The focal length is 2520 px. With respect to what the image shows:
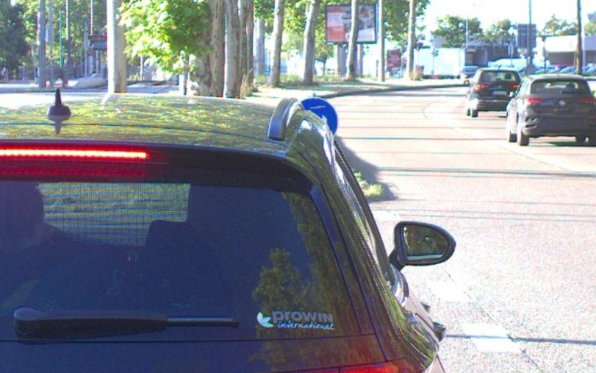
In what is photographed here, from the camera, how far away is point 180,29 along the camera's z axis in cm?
4051

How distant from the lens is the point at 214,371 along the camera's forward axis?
478 centimetres

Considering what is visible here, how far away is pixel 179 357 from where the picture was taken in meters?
4.78

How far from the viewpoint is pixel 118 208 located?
198 inches

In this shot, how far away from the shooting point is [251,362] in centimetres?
478

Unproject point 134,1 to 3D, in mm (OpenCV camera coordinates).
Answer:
(-2771, -3116, 42716)

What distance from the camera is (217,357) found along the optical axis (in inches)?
188

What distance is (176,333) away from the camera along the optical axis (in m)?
4.78

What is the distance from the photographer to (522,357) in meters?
13.5

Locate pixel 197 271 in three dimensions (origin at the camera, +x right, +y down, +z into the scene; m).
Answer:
(-0.19, 0.16, 4.83)

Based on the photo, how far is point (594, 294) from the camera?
1747cm

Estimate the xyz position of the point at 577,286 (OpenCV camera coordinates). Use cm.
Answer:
(200, 71, 1806)
